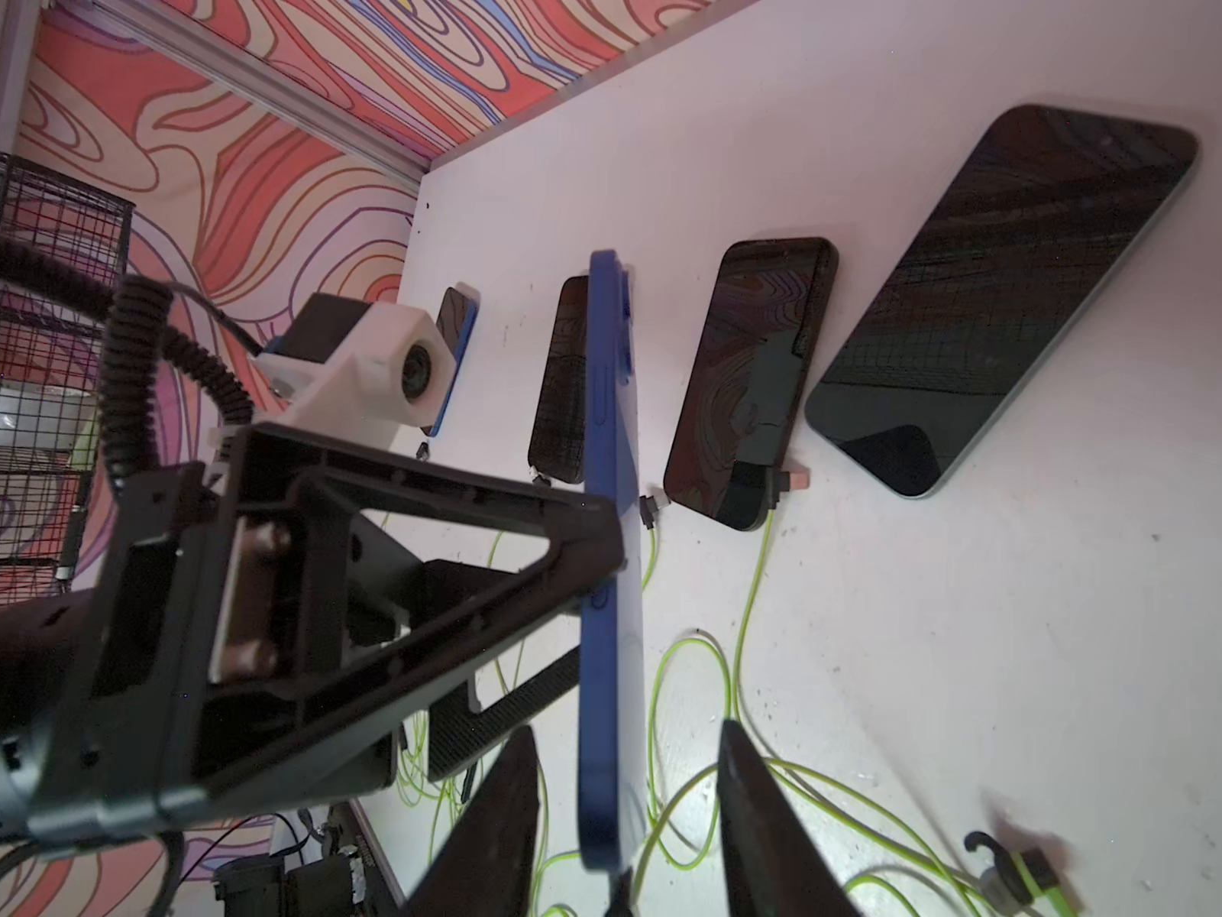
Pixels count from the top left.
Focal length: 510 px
### Hey, how wide's the phone at pixel 1064,183?
7.2 centimeters

### Report the depth value at the phone at pixel 1064,183.
20.0 centimeters

